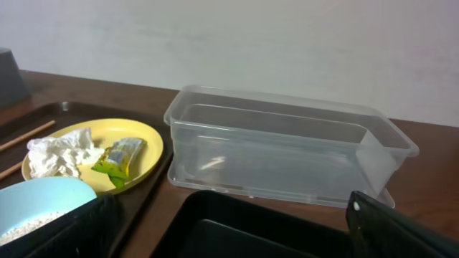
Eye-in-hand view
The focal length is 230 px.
Seen in this image, does the gripper lie left or right of the yellow plate near 110,130?
A: left
B: right
B
State whether the fingertips appear to the right or left of the blue bowl near 39,196 in the image.
A: right
B: left
A
Thinking about the blue bowl near 39,196, would the yellow plate near 110,130 need to go farther away from the camera or closer to the camera to end up in the same spot?
A: farther
B: closer
B
Which way in the image, up or down, should the robot move the blue bowl near 39,196 to put it at the yellow plate near 110,130?
A: down
B: up
B
